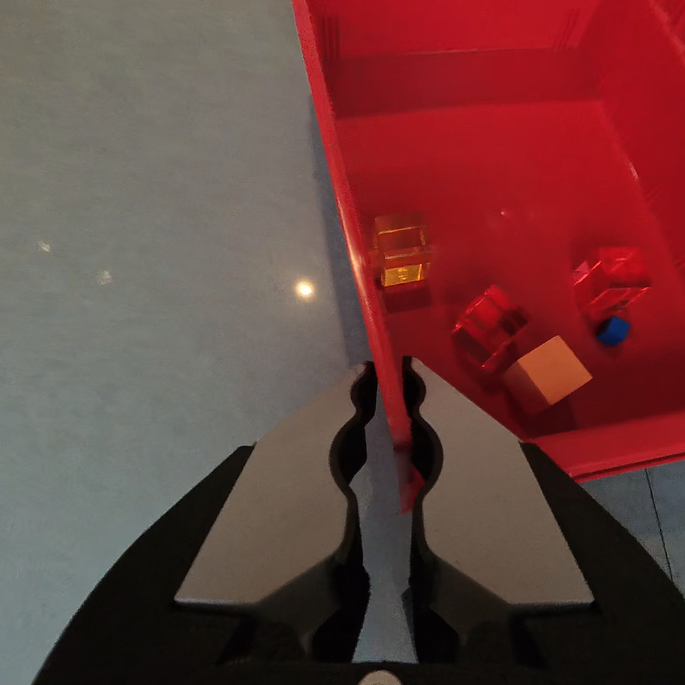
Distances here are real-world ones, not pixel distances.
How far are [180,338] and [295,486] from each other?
159mm

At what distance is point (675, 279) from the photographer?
0.23 metres

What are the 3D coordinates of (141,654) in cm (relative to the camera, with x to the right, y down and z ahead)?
(-2.8, 4.3, 5.6)

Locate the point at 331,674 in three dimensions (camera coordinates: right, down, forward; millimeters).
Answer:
(-2, 41, 47)

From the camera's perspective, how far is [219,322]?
0.23m

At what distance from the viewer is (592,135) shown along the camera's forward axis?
275mm

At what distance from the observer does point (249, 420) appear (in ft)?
0.67

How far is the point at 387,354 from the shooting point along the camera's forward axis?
0.411 ft

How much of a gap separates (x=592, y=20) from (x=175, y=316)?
320mm

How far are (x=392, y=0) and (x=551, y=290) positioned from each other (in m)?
0.20

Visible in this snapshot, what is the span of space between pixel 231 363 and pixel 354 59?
0.711 feet

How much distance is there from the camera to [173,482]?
0.19m

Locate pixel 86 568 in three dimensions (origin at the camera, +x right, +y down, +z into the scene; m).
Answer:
(-0.106, 0.097, 0.178)

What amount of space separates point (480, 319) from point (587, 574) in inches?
6.24

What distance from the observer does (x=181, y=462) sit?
19.6 cm

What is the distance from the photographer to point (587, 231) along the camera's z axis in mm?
243

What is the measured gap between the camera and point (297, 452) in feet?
0.30
